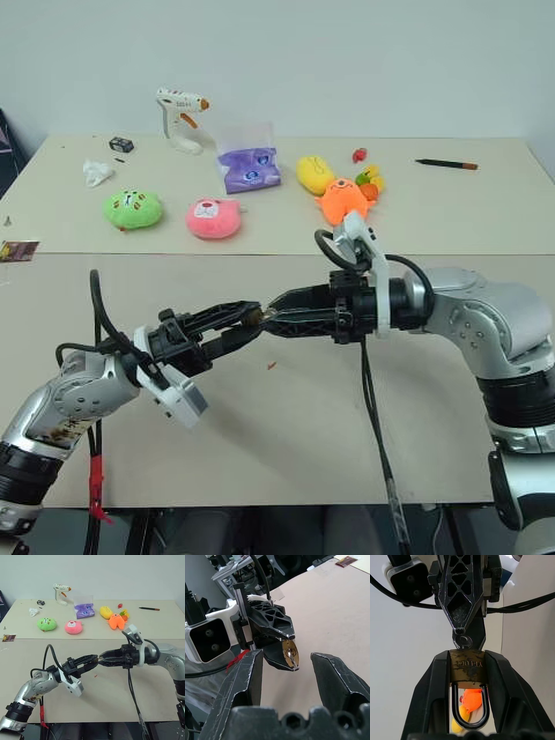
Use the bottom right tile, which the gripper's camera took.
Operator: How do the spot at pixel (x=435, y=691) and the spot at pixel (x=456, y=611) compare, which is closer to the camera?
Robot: The spot at pixel (x=435, y=691) is the nearer one.
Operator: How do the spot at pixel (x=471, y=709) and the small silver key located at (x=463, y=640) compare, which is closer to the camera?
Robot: The small silver key located at (x=463, y=640) is the nearer one.
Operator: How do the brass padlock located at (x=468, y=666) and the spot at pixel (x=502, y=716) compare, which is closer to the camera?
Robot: The spot at pixel (x=502, y=716) is the nearer one.
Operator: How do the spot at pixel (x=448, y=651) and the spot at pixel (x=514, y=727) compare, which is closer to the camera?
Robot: The spot at pixel (x=514, y=727) is the nearer one.
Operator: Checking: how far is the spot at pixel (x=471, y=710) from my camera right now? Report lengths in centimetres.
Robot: It's 45.1 cm away.
